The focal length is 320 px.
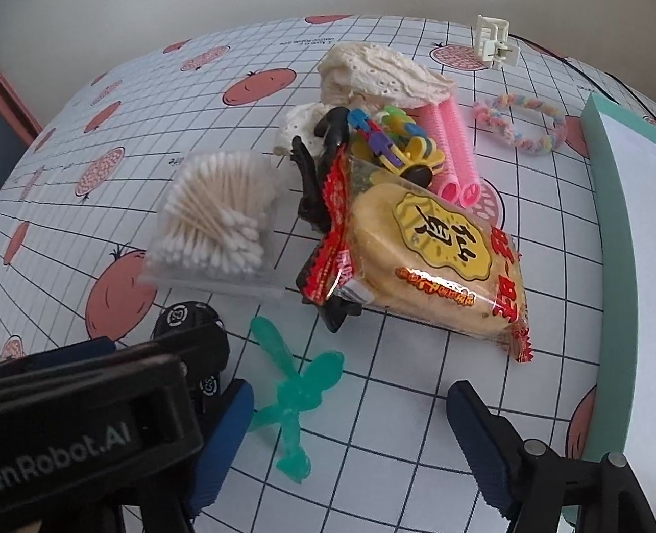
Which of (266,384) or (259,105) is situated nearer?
(266,384)

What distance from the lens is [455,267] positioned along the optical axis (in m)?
0.095

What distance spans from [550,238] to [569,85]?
0.232m

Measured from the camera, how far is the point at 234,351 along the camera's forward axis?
0.140 m

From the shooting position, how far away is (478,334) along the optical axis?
0.359 ft

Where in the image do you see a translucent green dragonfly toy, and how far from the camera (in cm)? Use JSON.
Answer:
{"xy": [296, 394], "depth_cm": 12.3}

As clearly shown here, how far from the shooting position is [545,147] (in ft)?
0.534

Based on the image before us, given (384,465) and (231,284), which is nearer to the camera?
(384,465)

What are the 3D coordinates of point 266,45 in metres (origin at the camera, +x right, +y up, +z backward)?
(-0.080, 0.275, -0.313)

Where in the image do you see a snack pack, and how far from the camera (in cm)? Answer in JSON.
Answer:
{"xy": [439, 256], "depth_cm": 9.4}

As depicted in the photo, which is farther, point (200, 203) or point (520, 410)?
point (200, 203)

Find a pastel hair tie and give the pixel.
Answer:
[520,126]

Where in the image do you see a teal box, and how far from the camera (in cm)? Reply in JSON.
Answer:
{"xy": [607, 266], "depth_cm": 12.0}

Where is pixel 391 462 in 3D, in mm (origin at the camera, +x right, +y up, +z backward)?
(25, -78, -106)

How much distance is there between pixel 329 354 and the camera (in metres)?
0.129

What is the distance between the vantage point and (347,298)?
9.9 cm

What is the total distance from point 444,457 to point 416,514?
0.027m

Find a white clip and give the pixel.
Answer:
(495, 42)

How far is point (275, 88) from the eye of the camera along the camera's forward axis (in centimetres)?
24.6

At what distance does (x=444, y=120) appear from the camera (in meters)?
0.161

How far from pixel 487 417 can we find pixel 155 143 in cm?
31.2

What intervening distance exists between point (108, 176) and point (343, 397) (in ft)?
0.945
